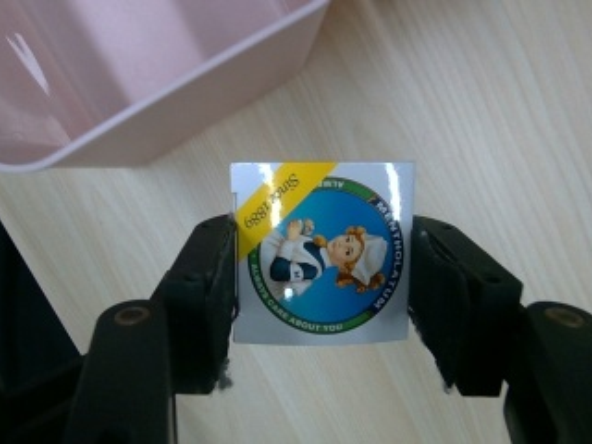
Compare the depth of the spot at pixel column 365, row 209 and the spot at pixel column 589, row 167; which is closer to the camera? Answer in a sentence.
The spot at pixel column 365, row 209 is in front.
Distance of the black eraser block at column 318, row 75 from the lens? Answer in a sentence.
I don't see a black eraser block.
For this image, determine the depth of the spot at pixel column 437, row 60. Tell me briefly.
About 27 cm from the camera.
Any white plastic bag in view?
No
